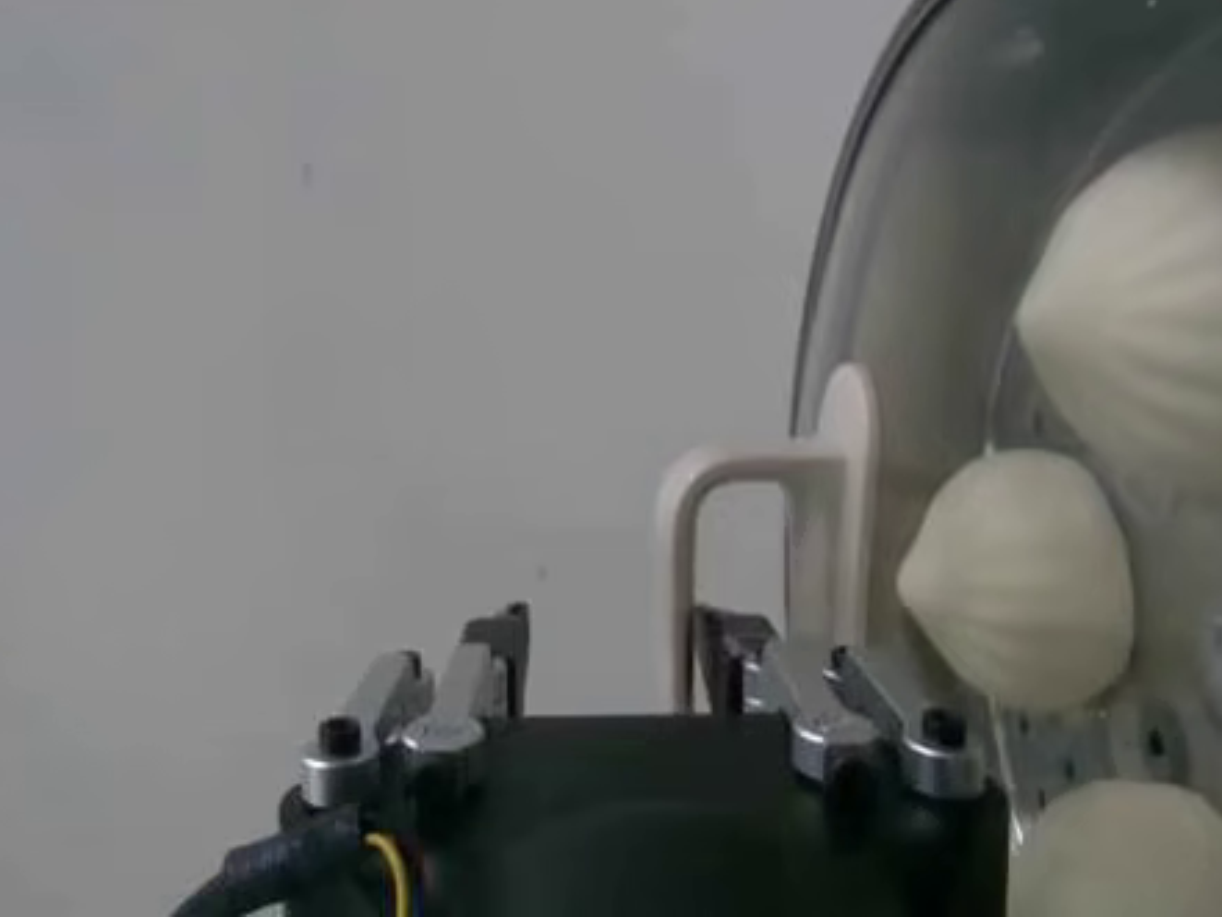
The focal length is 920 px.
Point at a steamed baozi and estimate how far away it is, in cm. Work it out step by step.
Location: (1015, 563)
Edges: (950, 478), (1106, 686)
Size in pixels = √((1106 − 950)² + (686 − 478)²) = 260 px
Actual size ≈ 7.2 cm
Depth = focal length × actual size ÷ size in pixels = 920 × 7.2 ÷ 260 = 25.5 cm
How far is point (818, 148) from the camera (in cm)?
50.8
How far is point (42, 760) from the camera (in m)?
0.53
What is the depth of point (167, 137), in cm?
52.6
